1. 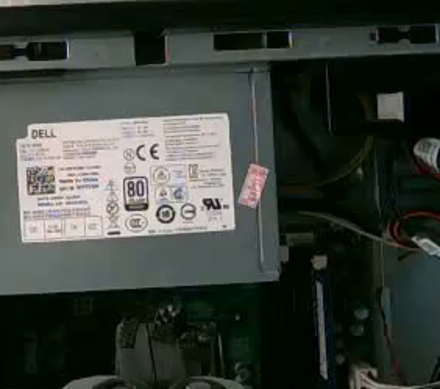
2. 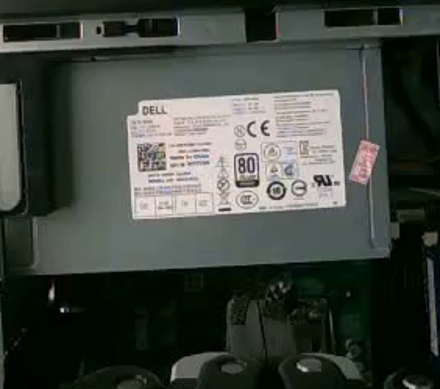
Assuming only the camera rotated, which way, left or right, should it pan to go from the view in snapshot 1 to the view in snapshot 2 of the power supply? left
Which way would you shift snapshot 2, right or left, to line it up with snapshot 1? left
